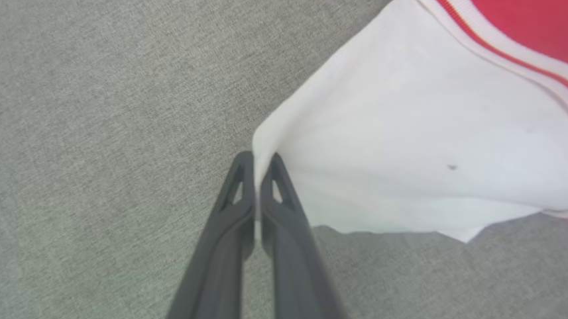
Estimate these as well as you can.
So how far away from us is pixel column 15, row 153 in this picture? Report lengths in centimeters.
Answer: 16.2 centimeters
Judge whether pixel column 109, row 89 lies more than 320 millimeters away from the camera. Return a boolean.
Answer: False
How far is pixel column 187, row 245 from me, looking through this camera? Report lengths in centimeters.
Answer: 15.1 centimeters
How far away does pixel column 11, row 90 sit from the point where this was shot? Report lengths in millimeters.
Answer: 169 millimeters
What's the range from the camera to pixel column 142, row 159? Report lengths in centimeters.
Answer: 15.7 centimeters
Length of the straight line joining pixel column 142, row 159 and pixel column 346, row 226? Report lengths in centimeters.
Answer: 10.3 centimeters
